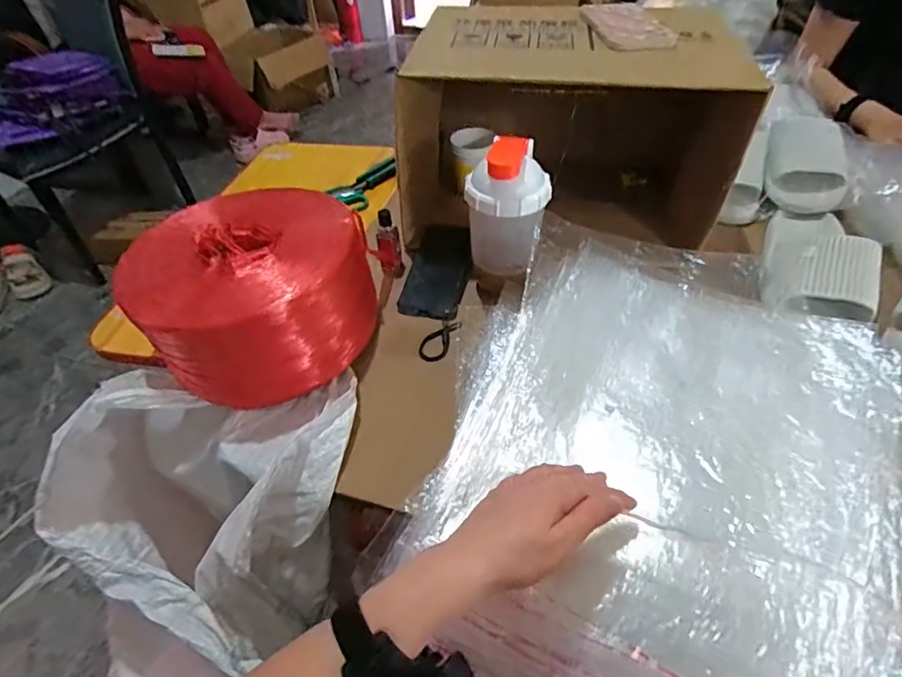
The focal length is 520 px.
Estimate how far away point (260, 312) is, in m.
0.545
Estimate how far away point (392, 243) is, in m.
0.690
